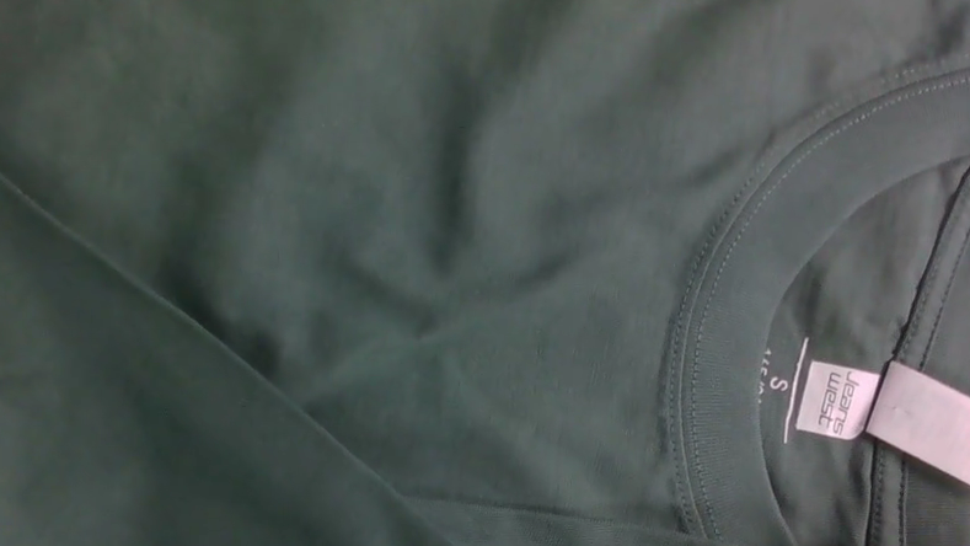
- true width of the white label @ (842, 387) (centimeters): 2.0
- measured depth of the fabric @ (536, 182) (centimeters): 30.0
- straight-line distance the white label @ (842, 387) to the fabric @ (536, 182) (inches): 4.1
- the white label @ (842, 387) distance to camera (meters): 0.316
